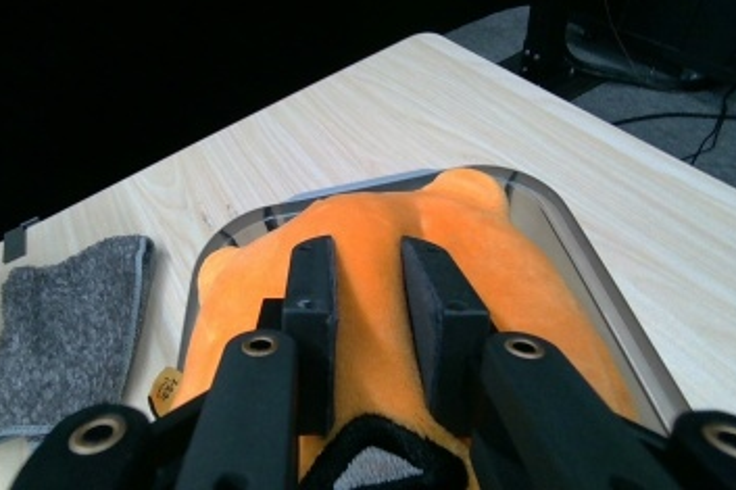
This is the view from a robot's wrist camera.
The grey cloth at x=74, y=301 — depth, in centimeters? 33.6cm.
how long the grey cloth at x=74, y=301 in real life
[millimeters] 154mm.
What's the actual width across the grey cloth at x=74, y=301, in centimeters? 9.4cm.
